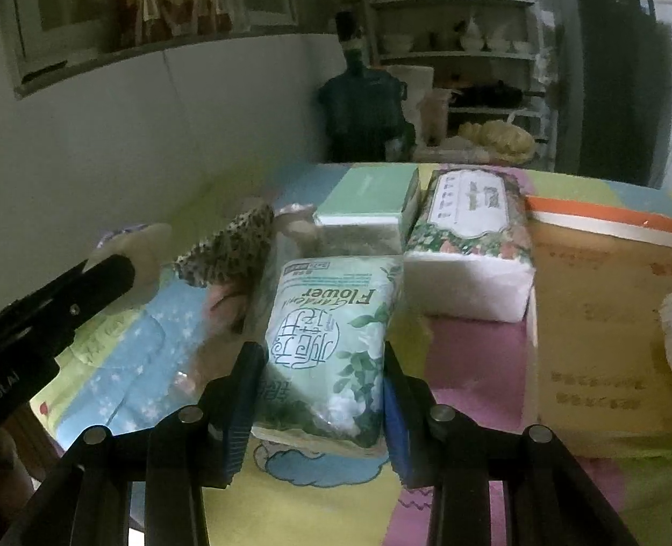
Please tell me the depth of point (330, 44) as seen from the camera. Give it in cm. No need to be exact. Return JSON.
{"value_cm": 102}
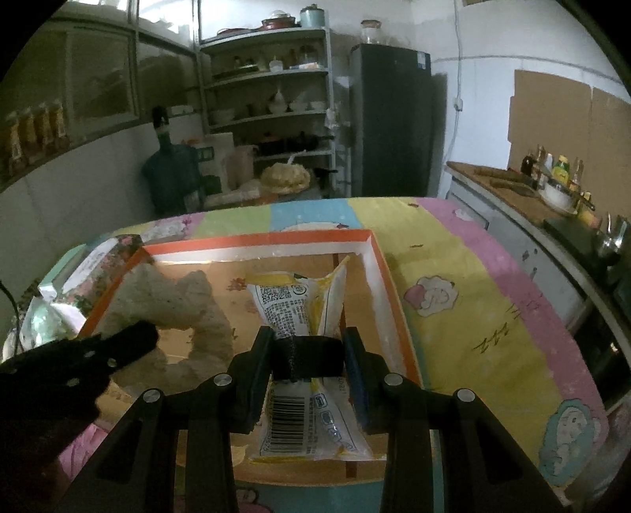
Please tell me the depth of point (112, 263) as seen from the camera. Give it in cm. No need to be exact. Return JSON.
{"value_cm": 22}
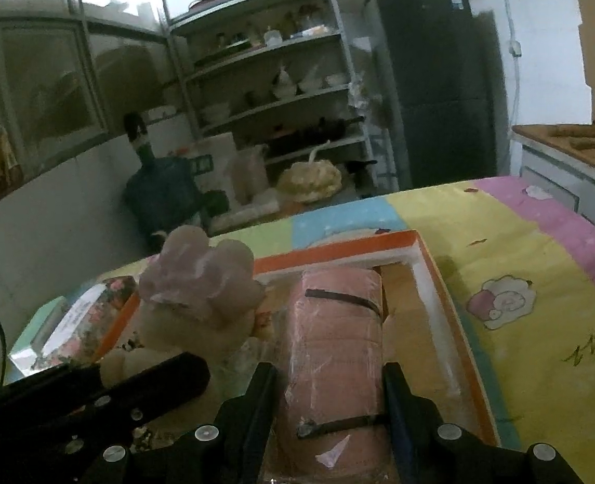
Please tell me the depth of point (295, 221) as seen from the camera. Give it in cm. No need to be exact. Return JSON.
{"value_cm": 44}
